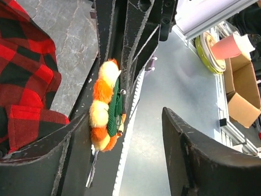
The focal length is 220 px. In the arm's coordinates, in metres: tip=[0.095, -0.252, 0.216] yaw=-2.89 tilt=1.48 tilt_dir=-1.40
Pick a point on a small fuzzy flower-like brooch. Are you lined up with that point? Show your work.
Small fuzzy flower-like brooch: at (104, 106)
Where the gripper would land if lowered vertically: (116, 117)
Offset right in the picture ≈ -0.016 m
Offset up in the picture ≈ 0.001 m
Picture right, in the arm's axes = (cos(yaw), sin(yaw)) = (cos(-2.89), sin(-2.89)) = (-0.969, -0.249)
Picture up, in the arm's axes = (-sin(yaw), cos(yaw)) = (0.249, -0.969)
Move = offset right × picture right + offset up × picture up = -0.016 × (-0.969, -0.249) + 0.001 × (0.249, -0.969) = (0.016, 0.003) m
Target = tip + move = (0.095, -0.252) + (0.016, 0.003) = (0.111, -0.249) m
Distance to move = √(0.016² + 0.003²) = 0.016 m
Lined up (within 0.02 m)? 0.016 < 0.02, so yes
